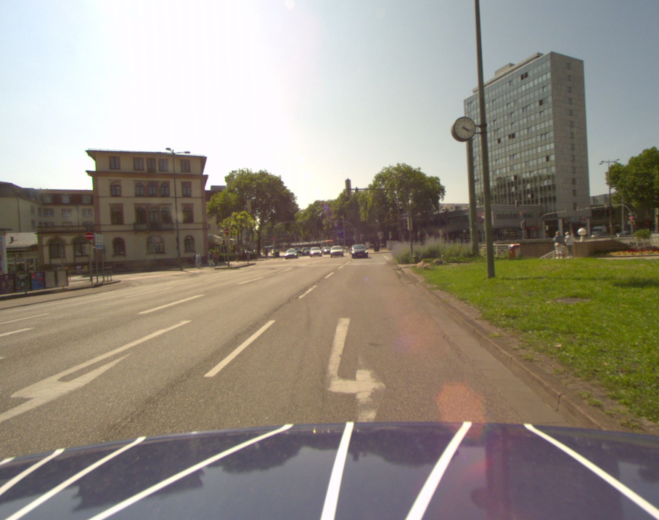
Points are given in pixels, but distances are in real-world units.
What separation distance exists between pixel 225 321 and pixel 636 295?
8502 millimetres

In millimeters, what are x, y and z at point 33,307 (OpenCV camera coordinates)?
(-10877, 1734, 13671)

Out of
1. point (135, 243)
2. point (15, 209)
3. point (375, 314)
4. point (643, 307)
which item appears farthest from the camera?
point (15, 209)

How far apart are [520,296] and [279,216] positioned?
69.3m

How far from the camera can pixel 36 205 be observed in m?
73.7

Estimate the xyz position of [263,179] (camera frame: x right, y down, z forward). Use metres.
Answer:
(-13.97, -17.75, 76.56)

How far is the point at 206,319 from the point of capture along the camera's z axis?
328 inches

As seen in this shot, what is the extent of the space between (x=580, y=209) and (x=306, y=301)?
249 ft

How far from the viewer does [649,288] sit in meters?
6.55

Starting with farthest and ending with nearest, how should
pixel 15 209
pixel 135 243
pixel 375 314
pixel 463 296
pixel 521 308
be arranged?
pixel 15 209
pixel 135 243
pixel 463 296
pixel 375 314
pixel 521 308

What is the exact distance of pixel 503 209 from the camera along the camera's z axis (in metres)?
76.5

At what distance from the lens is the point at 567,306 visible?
256 inches

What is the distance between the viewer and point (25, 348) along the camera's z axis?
22.0 feet

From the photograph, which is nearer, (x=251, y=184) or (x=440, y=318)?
(x=440, y=318)

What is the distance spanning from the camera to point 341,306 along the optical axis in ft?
30.5

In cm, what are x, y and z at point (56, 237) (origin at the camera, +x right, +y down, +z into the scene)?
(-3457, -296, 4663)

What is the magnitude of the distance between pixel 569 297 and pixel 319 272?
14516 mm

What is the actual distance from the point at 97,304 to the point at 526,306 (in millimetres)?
13448

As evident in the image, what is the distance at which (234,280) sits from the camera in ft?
59.9

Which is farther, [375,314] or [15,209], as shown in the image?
[15,209]

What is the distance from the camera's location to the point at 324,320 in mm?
7737

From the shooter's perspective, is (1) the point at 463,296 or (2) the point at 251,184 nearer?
(1) the point at 463,296

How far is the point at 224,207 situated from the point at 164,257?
77.1 ft
